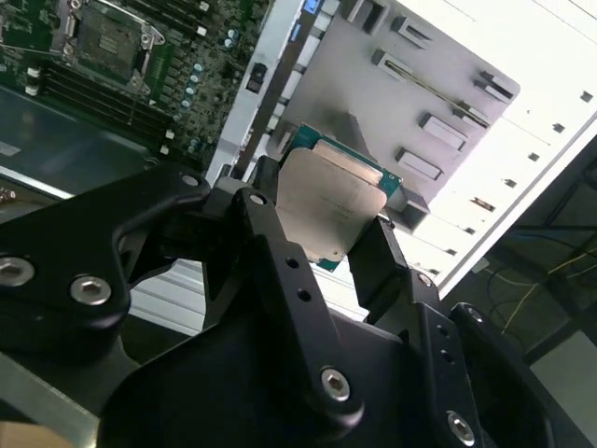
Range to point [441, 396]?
7.3 cm.
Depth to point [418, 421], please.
7.0 cm.
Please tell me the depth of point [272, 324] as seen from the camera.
7.4 cm.
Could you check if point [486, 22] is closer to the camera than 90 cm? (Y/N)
Y.
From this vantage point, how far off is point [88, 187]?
33.2 cm.
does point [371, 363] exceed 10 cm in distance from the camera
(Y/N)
N.
